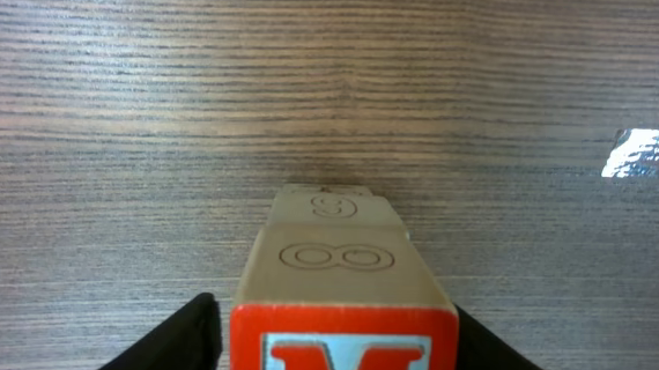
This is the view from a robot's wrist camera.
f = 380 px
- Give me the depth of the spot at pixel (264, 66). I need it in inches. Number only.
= 5.0
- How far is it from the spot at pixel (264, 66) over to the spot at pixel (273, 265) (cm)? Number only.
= 7.9
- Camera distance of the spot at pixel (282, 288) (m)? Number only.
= 0.064
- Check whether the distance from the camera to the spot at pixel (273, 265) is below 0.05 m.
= no
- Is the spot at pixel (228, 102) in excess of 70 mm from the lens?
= yes
